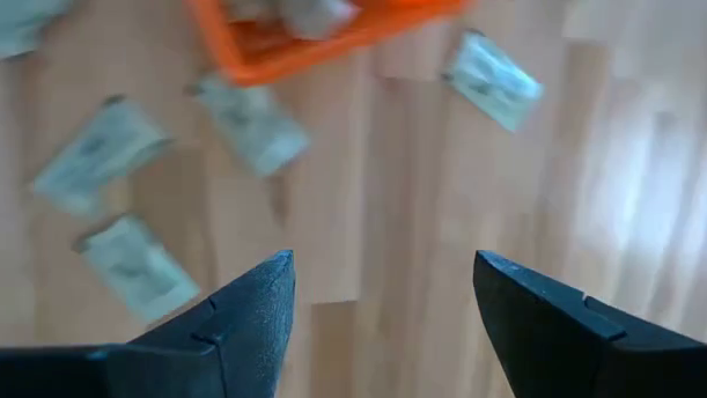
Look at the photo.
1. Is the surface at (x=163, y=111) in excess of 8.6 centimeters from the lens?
yes
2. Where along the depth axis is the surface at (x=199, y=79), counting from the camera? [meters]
approximately 0.195 meters
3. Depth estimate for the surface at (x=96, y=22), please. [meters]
approximately 0.178 meters
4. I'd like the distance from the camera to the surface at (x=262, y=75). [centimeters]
approximately 15.1 centimeters
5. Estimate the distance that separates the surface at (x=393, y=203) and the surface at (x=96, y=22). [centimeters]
approximately 18.3 centimeters
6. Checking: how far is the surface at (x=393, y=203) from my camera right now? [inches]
approximately 9.5 inches
